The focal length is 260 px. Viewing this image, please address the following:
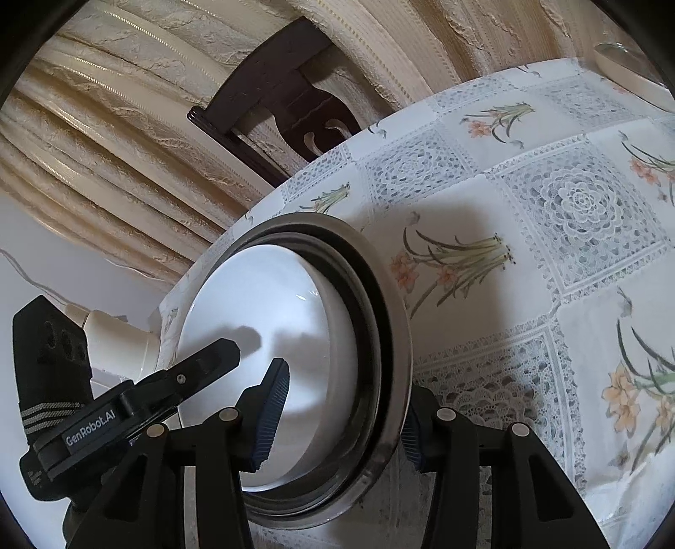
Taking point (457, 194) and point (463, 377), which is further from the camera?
point (457, 194)

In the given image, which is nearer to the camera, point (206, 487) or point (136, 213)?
point (206, 487)

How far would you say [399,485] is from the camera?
0.103 m

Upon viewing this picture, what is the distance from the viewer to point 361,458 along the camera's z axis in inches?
3.11

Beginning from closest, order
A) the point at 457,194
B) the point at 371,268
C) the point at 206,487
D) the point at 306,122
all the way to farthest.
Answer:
the point at 206,487 < the point at 371,268 < the point at 457,194 < the point at 306,122

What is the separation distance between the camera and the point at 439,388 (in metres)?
0.115

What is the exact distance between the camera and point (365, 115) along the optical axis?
0.489 meters

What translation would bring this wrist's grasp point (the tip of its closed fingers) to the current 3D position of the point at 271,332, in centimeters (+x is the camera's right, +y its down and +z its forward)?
(-4.4, -1.4, 2.9)

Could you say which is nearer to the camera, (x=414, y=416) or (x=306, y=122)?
(x=414, y=416)

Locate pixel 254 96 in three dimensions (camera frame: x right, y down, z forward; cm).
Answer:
(-17.8, -41.7, 40.0)

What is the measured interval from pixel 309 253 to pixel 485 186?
12.4 cm

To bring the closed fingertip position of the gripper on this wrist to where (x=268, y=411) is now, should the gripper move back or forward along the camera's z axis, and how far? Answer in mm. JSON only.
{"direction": "back", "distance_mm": 45}

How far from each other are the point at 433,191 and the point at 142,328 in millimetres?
1237

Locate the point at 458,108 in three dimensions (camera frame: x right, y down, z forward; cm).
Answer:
(11.6, -18.5, 18.5)

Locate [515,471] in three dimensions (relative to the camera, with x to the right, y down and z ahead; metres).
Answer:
(0.048, 0.047, 0.047)

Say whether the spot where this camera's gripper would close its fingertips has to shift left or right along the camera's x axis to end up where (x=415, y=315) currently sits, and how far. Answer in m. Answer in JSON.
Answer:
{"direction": "right", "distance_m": 0.041}

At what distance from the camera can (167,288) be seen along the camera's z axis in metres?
0.983

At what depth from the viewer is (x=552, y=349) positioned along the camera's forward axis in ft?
0.283

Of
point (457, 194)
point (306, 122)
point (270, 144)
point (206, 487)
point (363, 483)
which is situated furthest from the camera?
point (270, 144)

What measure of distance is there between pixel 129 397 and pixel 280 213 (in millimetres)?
264

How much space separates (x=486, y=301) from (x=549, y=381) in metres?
0.053

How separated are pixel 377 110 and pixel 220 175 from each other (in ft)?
1.442

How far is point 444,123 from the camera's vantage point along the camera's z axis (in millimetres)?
190

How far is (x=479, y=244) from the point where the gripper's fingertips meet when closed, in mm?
103

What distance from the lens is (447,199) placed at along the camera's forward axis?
15.8cm

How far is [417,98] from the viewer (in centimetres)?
32.9

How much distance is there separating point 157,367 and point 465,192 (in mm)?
555
